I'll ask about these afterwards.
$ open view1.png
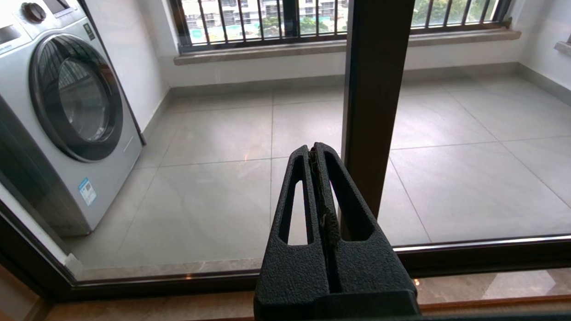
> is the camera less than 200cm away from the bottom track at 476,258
yep
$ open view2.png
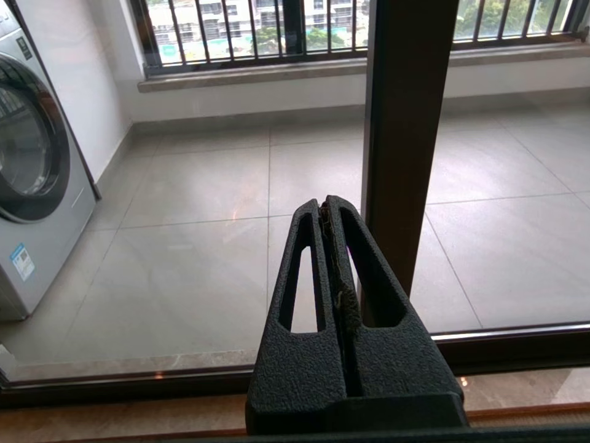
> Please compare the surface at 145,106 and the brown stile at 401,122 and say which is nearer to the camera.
Looking at the surface at 145,106 and the brown stile at 401,122, the camera sits closer to the brown stile at 401,122.
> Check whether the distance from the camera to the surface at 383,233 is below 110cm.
yep
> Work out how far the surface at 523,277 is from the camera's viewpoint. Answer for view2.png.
In camera coordinates, the surface at 523,277 has a depth of 130cm.
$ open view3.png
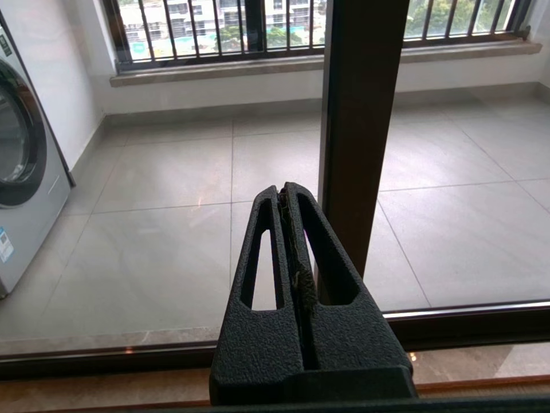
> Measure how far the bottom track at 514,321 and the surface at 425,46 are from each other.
Between the bottom track at 514,321 and the surface at 425,46, the distance is 170cm.
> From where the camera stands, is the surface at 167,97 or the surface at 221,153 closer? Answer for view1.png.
Between the surface at 167,97 and the surface at 221,153, the lens is nearest to the surface at 221,153.
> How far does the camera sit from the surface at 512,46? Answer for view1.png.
The surface at 512,46 has a depth from the camera of 208cm.
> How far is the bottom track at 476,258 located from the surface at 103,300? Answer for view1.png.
Taking depth into account, the bottom track at 476,258 and the surface at 103,300 are 129cm apart.
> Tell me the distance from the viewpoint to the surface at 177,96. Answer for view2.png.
From where the picture was taken, the surface at 177,96 is about 205cm away.
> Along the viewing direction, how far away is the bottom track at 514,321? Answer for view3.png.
Relative to the camera, the bottom track at 514,321 sits at a depth of 106cm.
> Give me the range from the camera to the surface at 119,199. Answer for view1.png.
The z-distance from the camera to the surface at 119,199 is 141cm.
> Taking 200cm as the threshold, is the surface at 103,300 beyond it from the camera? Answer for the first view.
nope
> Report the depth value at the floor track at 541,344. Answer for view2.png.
The distance between the lens and the floor track at 541,344 is 101cm.
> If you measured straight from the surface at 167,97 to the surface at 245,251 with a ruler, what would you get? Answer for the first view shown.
A string stretched from the surface at 167,97 to the surface at 245,251 would measure 141cm.
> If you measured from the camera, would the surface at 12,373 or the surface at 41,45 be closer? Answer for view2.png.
The nearer to the camera, of the surface at 12,373 and the surface at 41,45, is the surface at 12,373.
